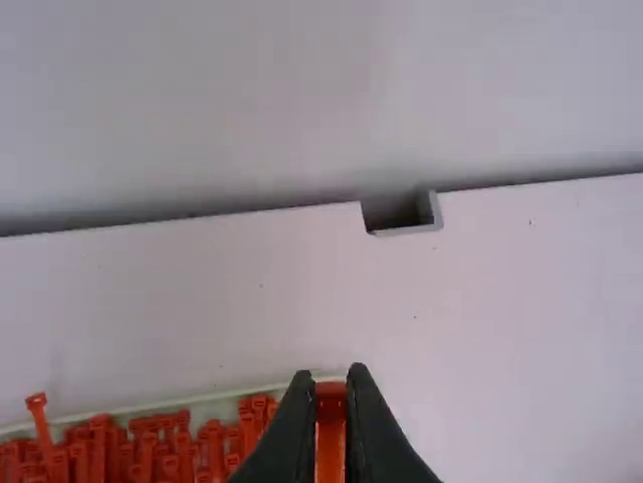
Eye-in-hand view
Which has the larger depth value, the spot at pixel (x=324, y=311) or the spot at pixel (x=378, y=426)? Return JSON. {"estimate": "spot at pixel (x=324, y=311)"}
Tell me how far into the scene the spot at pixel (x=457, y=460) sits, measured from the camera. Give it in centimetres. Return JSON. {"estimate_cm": 27.7}
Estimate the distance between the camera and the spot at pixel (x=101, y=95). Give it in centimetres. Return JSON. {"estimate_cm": 19.5}
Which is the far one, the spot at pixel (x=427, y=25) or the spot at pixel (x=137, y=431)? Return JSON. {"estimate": "spot at pixel (x=137, y=431)"}
